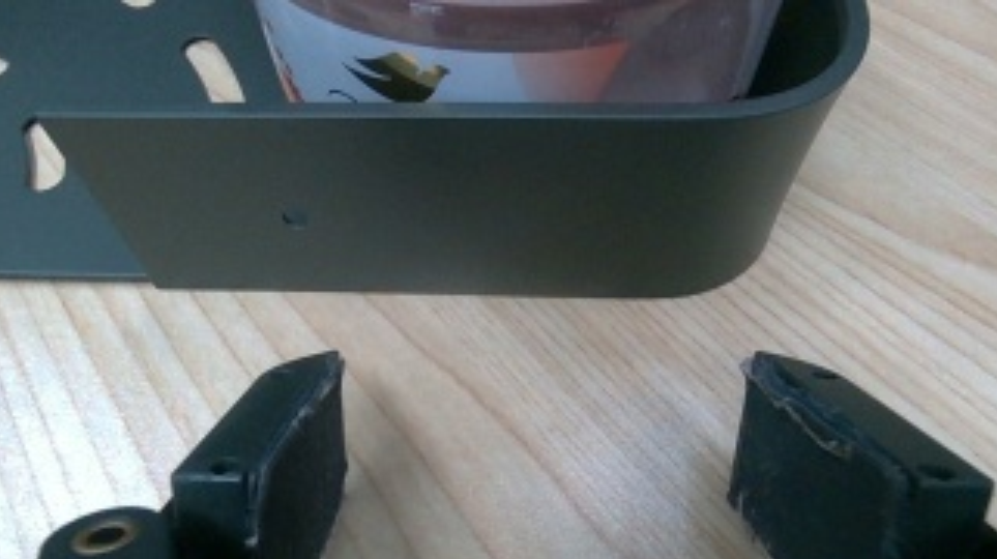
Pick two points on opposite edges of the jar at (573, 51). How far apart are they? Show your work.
Actual span ~ 7.6 cm
Opposite edges: (271, 51), (759, 51)
Span in pixels = 759 - 271 = 488 px
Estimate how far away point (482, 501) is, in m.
0.107
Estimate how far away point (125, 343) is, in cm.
12.3
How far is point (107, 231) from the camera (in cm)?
13.5
